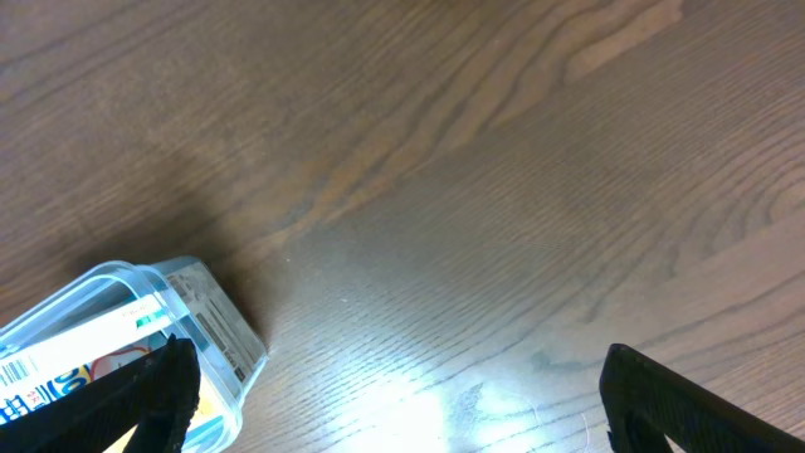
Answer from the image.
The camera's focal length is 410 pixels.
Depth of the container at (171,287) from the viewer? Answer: about 0.268 m
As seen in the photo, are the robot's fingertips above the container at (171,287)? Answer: no
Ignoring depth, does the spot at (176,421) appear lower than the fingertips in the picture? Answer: yes
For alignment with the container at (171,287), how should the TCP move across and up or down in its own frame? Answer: 0.151 m left, 0.078 m down
